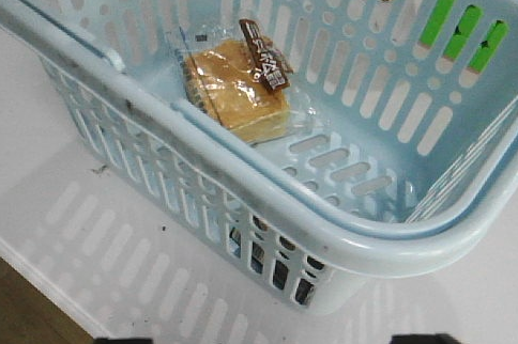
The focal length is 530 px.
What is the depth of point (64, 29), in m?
0.252
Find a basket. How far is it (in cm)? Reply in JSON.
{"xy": [437, 104], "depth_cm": 38.8}
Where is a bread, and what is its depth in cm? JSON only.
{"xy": [223, 86], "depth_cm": 41.1}
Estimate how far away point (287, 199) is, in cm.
21.7
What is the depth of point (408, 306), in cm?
40.3
